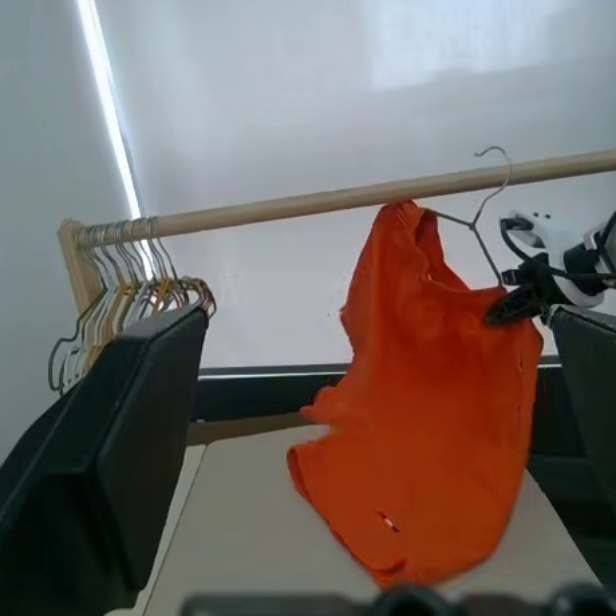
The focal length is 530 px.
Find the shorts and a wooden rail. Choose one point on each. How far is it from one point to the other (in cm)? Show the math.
Shorts: at (422, 402), depth ≈ 61.1 cm
Wooden rail: at (303, 212), depth ≈ 67.9 cm
Difference across the image ≈ 27.0 cm
Depth difference = 67.9 − 61.1 = 6.8 cm
Straight-line distance = √(difference across the image² + depth difference²) = √(27.0² + 6.8²) = 27.8 cm
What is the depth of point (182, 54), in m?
1.033
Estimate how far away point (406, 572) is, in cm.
45.9
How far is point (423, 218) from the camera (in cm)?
58.7
